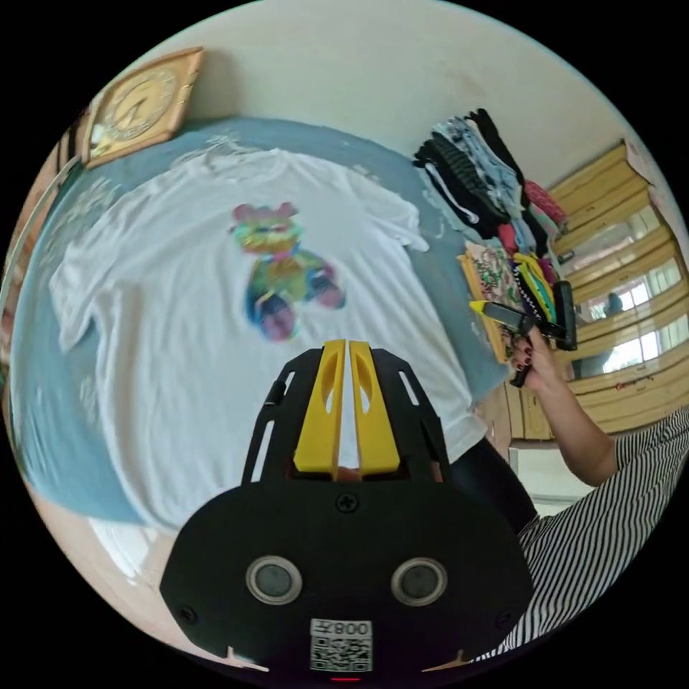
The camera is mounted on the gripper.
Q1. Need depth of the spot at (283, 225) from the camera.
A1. 12.3 inches.

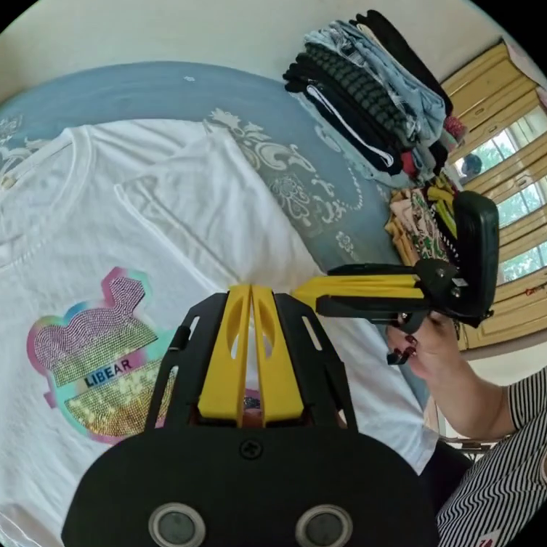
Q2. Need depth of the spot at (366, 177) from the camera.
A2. 19.6 inches.

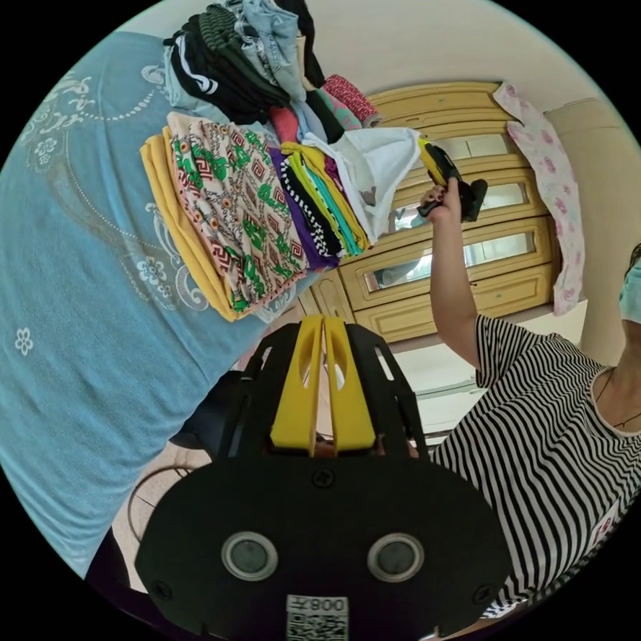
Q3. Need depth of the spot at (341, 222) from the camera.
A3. 28.0 inches.

